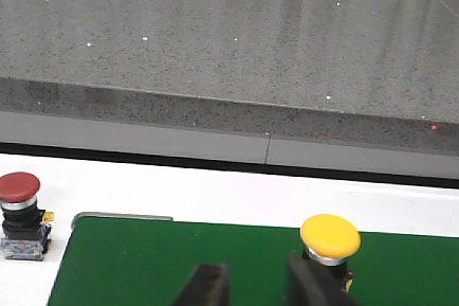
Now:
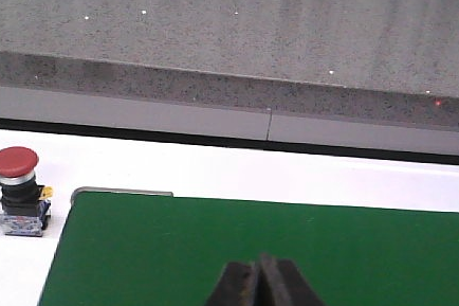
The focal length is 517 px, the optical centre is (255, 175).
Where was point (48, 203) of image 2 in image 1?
[49, 228]
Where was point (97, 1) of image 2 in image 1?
[100, 28]
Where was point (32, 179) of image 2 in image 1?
[33, 204]
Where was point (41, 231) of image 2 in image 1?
[42, 255]
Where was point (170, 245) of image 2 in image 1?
[170, 269]
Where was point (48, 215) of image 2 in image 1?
[48, 239]
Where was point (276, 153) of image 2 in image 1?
[275, 176]
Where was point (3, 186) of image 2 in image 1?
[5, 211]
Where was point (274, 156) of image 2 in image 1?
[272, 179]
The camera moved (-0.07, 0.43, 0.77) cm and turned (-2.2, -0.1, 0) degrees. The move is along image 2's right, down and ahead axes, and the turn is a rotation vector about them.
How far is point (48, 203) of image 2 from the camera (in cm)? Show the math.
Match in image 1: (49, 228)
Lens distortion: small
Without the rotation = (49, 228) rotated by (2.2, 0.1, 0) degrees = (51, 208)
Shift in y = 208 - 203 = 5 px, too small to triangulate
Depth: about 47.6 cm
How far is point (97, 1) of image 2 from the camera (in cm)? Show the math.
Match in image 1: (100, 28)
Lens distortion: small
Without the rotation = (100, 28) rotated by (2.2, 0.1, 0) degrees = (99, 6)
Shift in y = 6 - 1 = 5 px, too small to triangulate
Depth: about 68.5 cm
